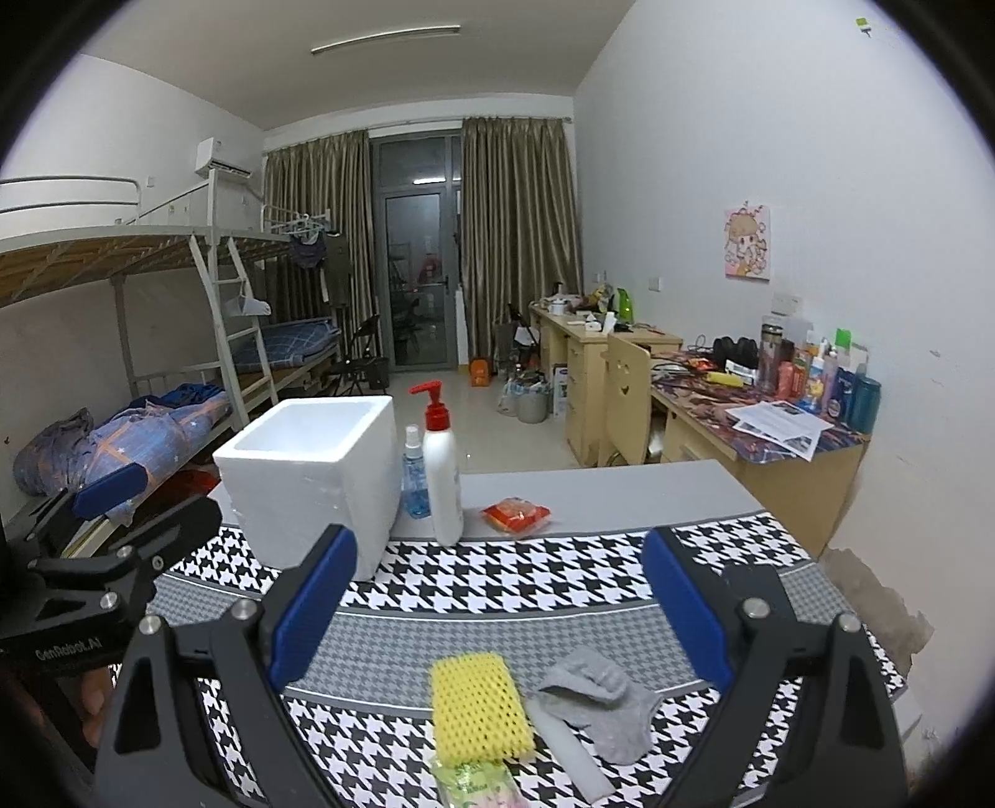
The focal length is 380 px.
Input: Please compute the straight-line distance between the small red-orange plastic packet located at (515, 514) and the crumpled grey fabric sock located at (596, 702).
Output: 26.6 centimeters
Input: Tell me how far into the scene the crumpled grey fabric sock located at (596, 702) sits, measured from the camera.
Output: 24.1 centimeters
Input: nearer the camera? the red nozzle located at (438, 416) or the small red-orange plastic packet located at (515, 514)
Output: the red nozzle
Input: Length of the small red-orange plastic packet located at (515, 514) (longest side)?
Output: 7.4 centimeters
